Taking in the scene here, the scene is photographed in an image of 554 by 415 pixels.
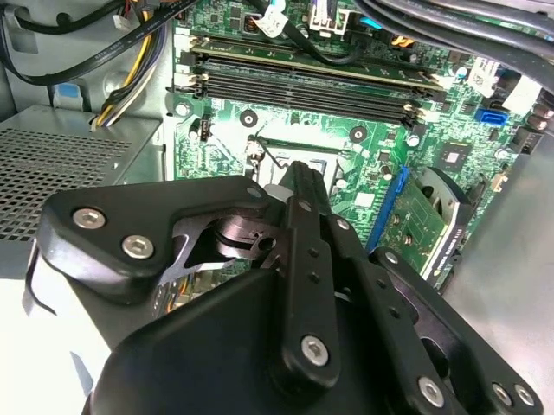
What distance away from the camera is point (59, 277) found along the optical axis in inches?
2.75

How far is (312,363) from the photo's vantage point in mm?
60

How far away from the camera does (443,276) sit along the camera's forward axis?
1.014ft

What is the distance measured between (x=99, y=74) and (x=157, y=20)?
0.065 meters

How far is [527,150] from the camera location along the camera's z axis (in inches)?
9.10

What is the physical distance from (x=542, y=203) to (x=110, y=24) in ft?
0.970

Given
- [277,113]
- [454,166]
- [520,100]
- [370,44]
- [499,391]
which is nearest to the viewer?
[499,391]

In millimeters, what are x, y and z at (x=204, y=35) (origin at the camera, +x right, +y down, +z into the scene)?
(-40, -96, 192)

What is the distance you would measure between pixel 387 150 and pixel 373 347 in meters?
0.188

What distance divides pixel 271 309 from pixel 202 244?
0.040 m

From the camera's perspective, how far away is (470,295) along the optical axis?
0.285 m

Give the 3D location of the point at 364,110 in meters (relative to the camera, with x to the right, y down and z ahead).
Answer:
(0.057, -0.062, 0.221)

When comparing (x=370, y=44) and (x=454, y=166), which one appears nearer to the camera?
(x=370, y=44)

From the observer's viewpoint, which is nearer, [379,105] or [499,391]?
[499,391]

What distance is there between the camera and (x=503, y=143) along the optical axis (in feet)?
0.780

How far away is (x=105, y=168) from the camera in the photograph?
17.8 cm

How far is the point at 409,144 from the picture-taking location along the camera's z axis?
23.6 cm

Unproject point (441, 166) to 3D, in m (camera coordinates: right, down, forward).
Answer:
(0.120, -0.028, 0.247)

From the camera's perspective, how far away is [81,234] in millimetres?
68

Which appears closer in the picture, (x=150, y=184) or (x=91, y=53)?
(x=150, y=184)

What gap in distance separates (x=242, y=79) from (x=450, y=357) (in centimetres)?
18.0

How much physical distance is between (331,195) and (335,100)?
7.4 centimetres

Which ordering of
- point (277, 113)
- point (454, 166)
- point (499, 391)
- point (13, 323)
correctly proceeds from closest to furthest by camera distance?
point (499, 391), point (13, 323), point (277, 113), point (454, 166)
